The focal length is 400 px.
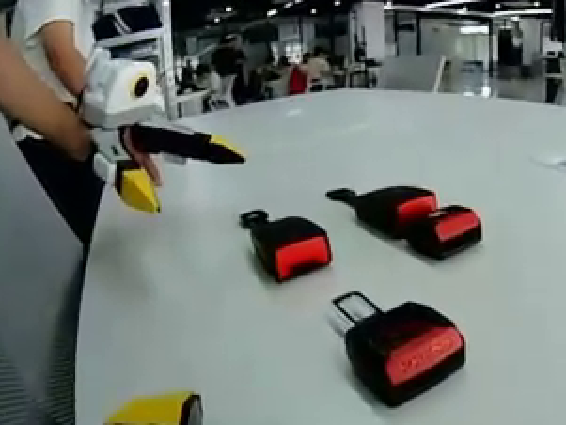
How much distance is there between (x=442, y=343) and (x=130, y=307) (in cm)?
25.0

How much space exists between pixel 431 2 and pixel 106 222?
6332mm

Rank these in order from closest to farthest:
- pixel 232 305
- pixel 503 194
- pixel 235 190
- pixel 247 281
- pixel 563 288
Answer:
1. pixel 563 288
2. pixel 232 305
3. pixel 247 281
4. pixel 503 194
5. pixel 235 190

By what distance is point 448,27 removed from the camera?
5241 millimetres

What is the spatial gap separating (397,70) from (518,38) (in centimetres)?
446.5

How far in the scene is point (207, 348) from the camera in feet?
0.81

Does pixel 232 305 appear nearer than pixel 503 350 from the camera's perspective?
No

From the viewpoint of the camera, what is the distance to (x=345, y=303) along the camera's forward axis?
0.858ft

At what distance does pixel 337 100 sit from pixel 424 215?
1.10 metres

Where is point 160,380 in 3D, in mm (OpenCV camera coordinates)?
(-82, 99, 225)

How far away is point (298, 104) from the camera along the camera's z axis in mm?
1409

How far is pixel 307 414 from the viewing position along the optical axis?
18.2 centimetres

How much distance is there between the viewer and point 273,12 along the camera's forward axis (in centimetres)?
601.9

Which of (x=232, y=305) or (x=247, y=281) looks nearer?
(x=232, y=305)

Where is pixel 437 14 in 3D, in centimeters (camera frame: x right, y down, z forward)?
(216.8, -315.0, 534.4)

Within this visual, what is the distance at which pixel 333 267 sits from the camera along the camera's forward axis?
317mm

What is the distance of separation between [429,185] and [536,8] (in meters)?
6.08

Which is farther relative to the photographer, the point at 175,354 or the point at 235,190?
the point at 235,190

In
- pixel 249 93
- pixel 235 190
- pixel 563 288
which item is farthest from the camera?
pixel 249 93

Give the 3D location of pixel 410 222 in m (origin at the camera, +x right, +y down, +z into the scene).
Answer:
(0.108, 0.009, 0.327)

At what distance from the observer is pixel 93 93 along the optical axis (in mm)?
373

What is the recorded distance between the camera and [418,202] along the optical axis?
335mm

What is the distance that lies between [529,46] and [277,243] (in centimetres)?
587.4
